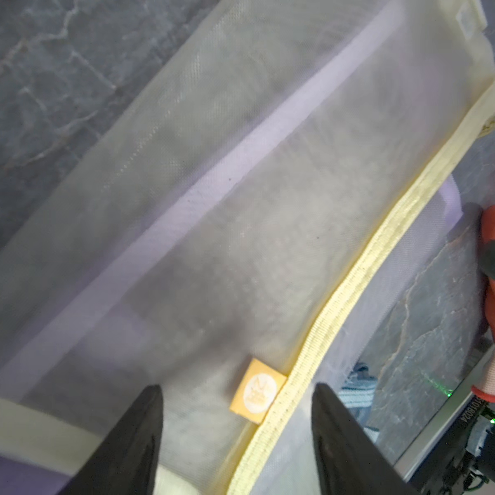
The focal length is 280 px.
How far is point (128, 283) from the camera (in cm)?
9.5
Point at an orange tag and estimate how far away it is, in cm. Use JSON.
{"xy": [258, 391], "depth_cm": 13.0}
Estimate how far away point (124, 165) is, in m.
0.09
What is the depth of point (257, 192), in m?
0.11
